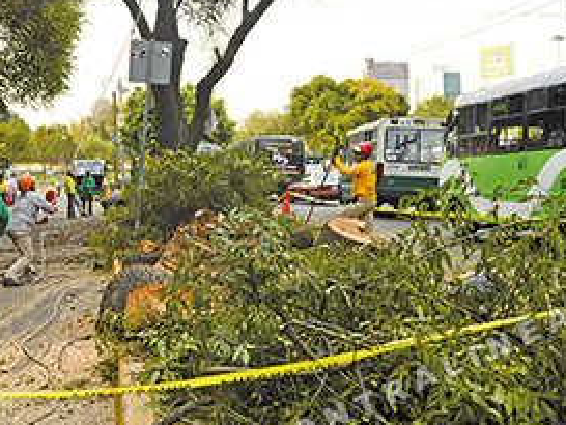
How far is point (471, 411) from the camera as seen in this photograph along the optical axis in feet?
9.37

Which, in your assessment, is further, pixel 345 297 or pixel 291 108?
pixel 291 108

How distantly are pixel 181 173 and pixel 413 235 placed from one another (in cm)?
675

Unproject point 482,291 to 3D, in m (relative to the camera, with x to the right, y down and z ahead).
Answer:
(1.00, 0.40, 3.89)

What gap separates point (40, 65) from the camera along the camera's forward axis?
84.4 feet

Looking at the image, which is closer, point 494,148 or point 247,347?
point 247,347

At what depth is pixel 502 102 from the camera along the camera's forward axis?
14184 millimetres

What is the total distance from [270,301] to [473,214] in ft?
4.22

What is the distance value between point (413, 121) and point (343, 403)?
18052 mm

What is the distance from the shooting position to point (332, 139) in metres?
30.0

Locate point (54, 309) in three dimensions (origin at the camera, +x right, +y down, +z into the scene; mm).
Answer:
(-2573, 1104, 7796)

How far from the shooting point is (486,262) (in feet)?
12.6

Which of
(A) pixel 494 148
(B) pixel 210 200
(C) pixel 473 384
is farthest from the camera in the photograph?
(A) pixel 494 148

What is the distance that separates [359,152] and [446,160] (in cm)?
789

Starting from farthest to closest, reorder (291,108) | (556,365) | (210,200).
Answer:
(291,108) → (210,200) → (556,365)

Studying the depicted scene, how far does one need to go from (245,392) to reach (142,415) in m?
0.65

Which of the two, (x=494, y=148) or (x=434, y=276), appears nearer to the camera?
(x=434, y=276)

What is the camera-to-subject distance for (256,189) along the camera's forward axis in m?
10.6

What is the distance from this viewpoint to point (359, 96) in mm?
30495

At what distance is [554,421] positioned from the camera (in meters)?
3.12

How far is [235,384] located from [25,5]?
21.0 meters

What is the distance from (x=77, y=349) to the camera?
19.7 feet

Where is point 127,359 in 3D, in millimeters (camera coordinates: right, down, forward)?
(-1108, 1046, 4993)
